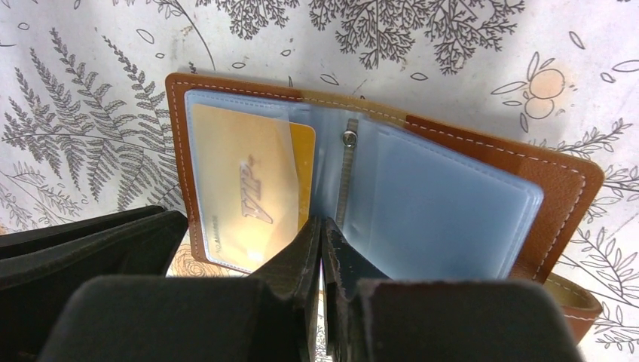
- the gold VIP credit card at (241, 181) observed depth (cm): 14
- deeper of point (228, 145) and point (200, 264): point (200, 264)
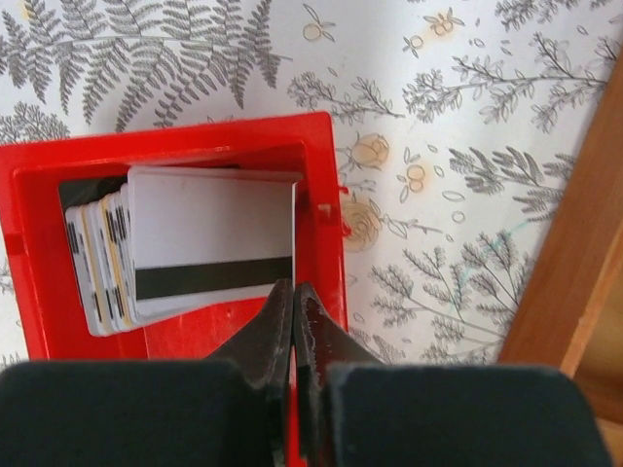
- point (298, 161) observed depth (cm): 16
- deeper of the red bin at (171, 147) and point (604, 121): point (604, 121)
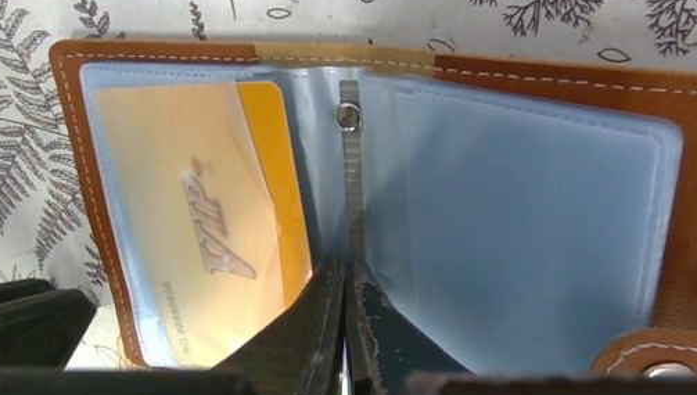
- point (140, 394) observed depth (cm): 3
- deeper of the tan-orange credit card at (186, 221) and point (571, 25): tan-orange credit card at (186, 221)
